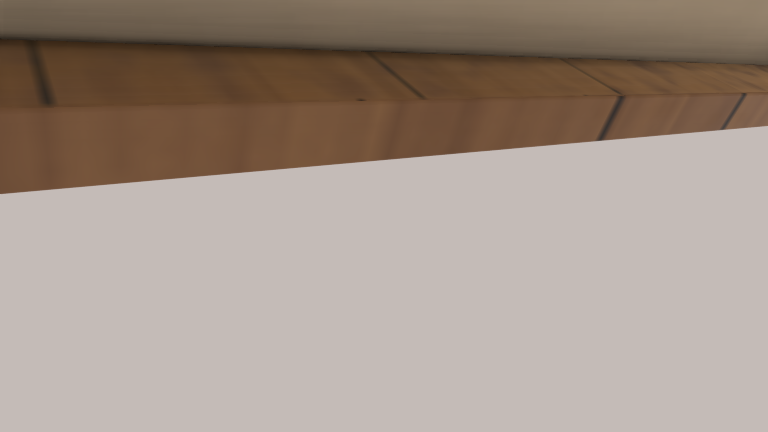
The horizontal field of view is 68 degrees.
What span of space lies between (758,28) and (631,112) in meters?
0.211

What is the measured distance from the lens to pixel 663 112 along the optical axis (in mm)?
354

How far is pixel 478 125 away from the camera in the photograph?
272mm

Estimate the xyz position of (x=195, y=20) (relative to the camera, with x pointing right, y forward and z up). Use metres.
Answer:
(-0.074, 0.225, 0.077)

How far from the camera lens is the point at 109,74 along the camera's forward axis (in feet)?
0.640

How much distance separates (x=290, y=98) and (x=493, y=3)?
142 millimetres

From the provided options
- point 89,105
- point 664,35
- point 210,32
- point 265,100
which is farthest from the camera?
point 664,35

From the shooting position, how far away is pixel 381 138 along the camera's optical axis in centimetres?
24.5

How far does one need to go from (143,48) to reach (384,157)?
0.106 metres

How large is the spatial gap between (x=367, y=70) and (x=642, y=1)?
0.690 ft

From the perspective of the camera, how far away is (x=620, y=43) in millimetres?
373

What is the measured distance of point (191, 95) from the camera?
0.646ft

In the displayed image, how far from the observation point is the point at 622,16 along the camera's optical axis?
0.358m

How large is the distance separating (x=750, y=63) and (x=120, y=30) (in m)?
0.491

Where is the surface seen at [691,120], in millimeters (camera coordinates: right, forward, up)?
(205, 379, 64)

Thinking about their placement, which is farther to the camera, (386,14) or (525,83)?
(525,83)

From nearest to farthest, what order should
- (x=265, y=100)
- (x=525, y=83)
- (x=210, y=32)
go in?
(x=265, y=100) → (x=210, y=32) → (x=525, y=83)

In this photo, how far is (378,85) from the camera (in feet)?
0.805

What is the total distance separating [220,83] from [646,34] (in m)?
0.301

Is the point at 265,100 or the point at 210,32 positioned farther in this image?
the point at 210,32

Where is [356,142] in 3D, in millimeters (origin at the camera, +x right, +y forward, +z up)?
(-12, 239, 31)

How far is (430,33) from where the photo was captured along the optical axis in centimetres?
28.8

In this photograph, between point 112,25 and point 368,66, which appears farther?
point 368,66
